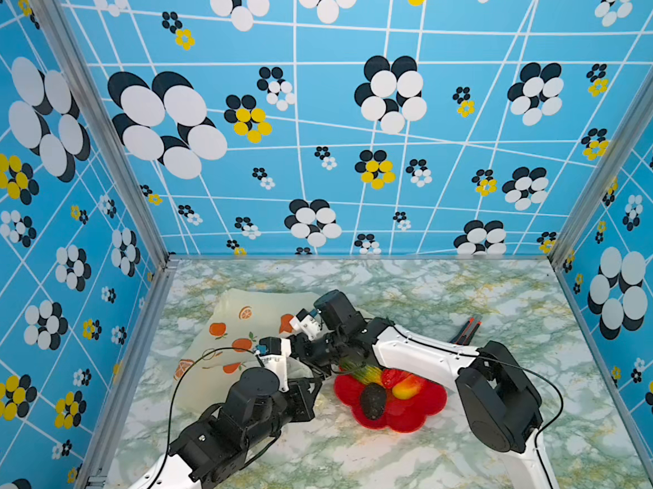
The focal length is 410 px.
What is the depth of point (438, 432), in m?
0.899
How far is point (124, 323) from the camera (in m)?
1.096
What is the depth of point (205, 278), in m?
1.187
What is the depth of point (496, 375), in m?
0.601
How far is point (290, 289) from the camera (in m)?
1.159
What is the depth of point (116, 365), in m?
1.044
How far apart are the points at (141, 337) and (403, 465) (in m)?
0.739
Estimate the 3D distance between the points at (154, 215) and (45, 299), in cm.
43.7
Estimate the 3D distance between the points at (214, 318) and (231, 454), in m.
0.511
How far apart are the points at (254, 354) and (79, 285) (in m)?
0.493
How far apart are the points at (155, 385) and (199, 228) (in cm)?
46.0
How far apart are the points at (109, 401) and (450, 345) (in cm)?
83.6
